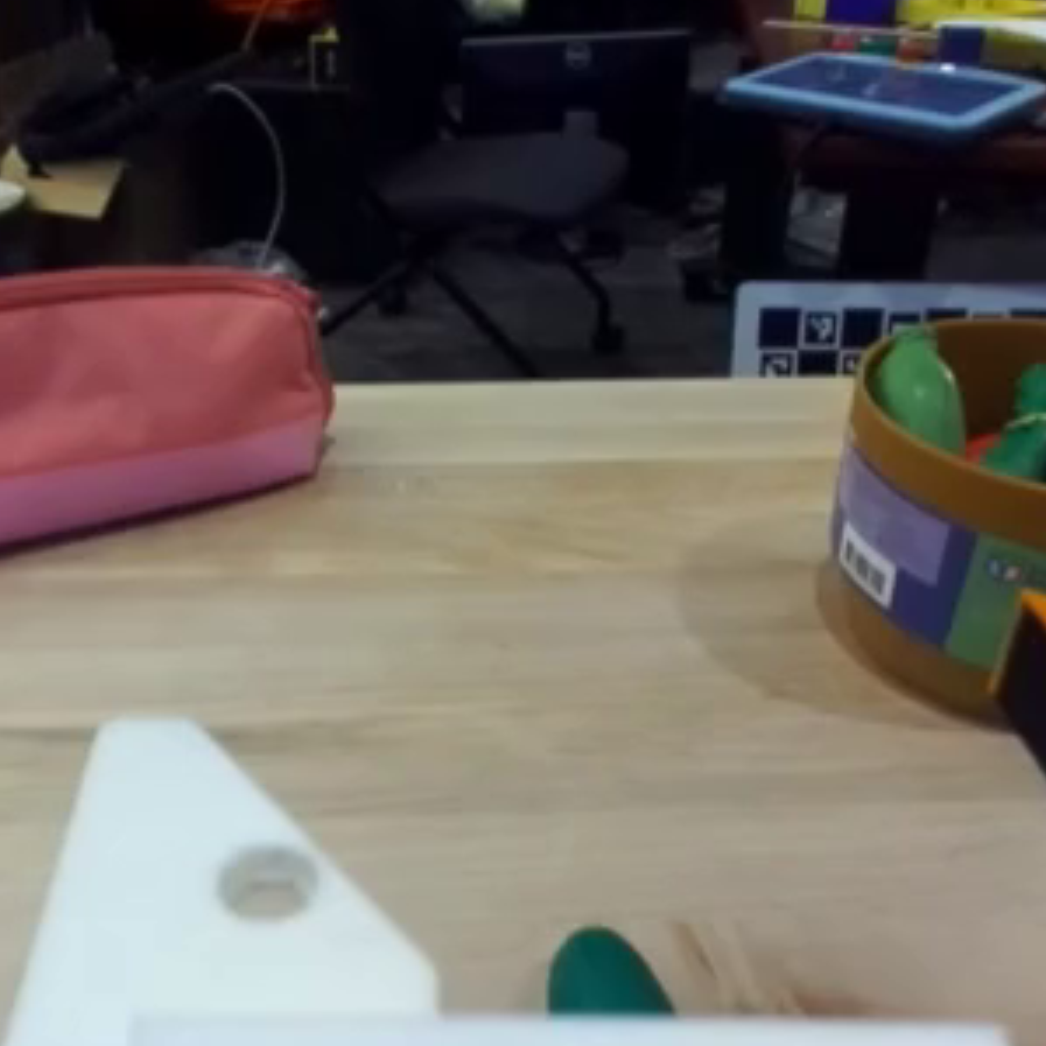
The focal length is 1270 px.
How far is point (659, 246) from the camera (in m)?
3.347
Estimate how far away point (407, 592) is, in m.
0.512
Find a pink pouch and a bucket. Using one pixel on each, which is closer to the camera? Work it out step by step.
Pink pouch: pixel (19, 407), depth ≈ 53.7 cm
Bucket: pixel (960, 533), depth ≈ 40.5 cm
Compare the depths: 40.5 < 53.7
Answer: bucket
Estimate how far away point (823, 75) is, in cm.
152.4
